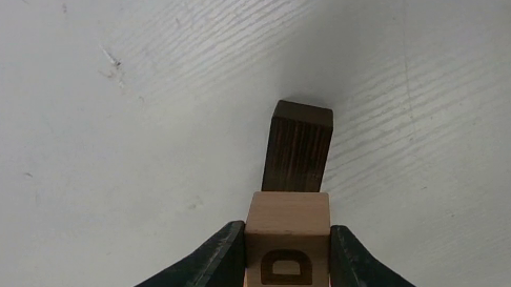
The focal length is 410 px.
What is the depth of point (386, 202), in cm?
24.2
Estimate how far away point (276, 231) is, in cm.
14.0
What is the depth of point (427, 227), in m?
0.249
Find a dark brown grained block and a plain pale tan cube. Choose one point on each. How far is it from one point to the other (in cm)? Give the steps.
Dark brown grained block: pixel (302, 127), depth: about 19.4 cm
Plain pale tan cube: pixel (288, 227), depth: about 14.2 cm
Offset across the image: about 4.2 cm
Depth offset = 19.4 - 14.2 = 5.2 cm
Total distance = sqrt(offset across the image^2 + depth offset^2) = sqrt(4.2^2 + 5.2^2) = 6.7 cm
